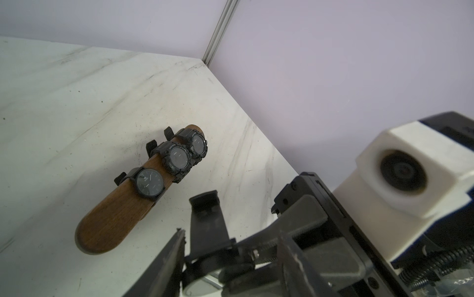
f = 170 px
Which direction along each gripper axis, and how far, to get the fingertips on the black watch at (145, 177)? 12.5 cm left, 5.7 cm down and 13.2 cm forward
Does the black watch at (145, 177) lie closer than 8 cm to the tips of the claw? no
